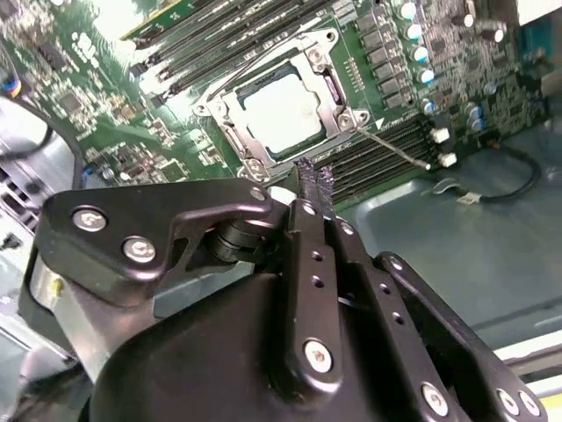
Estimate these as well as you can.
### What distance separates the spot at column 19, row 231 from the camera? (in cm)
Approximately 19.2 centimeters.

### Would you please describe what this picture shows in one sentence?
A black mechanical hand with several screws in its fingers is held over a green circuit board that has a processor socket with a metal frame and rows of dark slots beside it.

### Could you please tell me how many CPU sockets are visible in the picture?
One CPU socket

### The spot at column 223, row 254 and the spot at column 155, row 164: which one is nearer to the camera?
The spot at column 223, row 254 is nearer the lens.

### From this vantage point, how far off is the spot at column 332, row 83? (in cm)
Around 22.1 centimeters.

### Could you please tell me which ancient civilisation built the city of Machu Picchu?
Machu Picchu was built by the Inca.

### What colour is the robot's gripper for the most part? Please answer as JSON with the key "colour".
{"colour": "black"}

